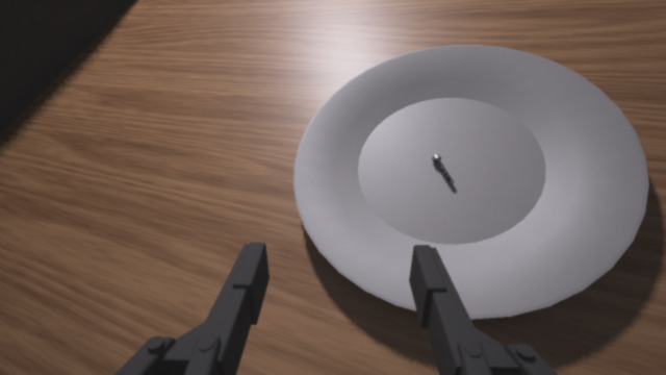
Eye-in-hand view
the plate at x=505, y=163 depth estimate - 27.5 centimeters.
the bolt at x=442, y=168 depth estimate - 28.0 centimeters.
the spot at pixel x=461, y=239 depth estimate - 25.1 centimeters.
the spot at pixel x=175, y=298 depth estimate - 28.7 centimeters.
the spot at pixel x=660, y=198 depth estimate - 23.6 centimeters.
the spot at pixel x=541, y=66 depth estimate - 29.9 centimeters.
